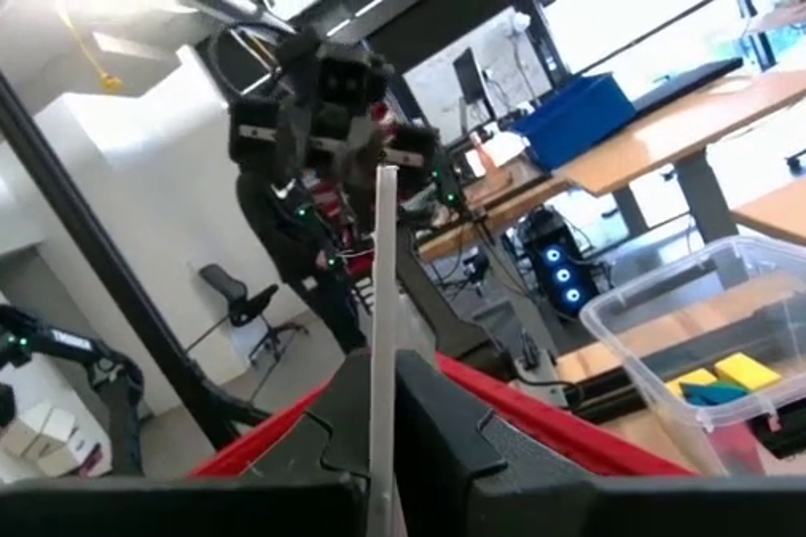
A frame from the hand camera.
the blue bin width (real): 0.28 m
